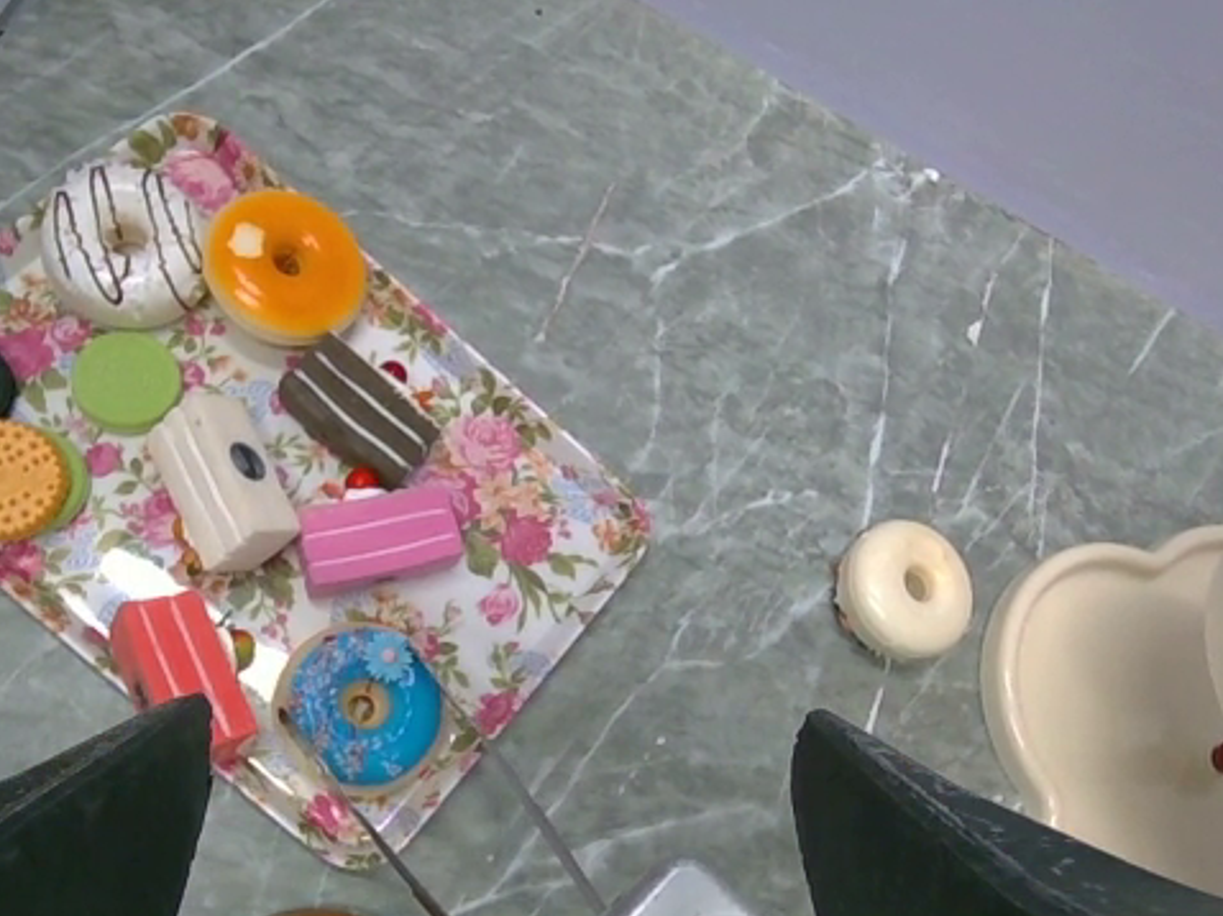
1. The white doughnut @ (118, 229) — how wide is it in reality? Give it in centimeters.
6.2 cm
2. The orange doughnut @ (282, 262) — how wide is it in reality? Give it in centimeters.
6.7 cm
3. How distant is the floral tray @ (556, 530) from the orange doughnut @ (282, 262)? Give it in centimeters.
17.1 cm
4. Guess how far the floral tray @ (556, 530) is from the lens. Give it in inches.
18.4 in
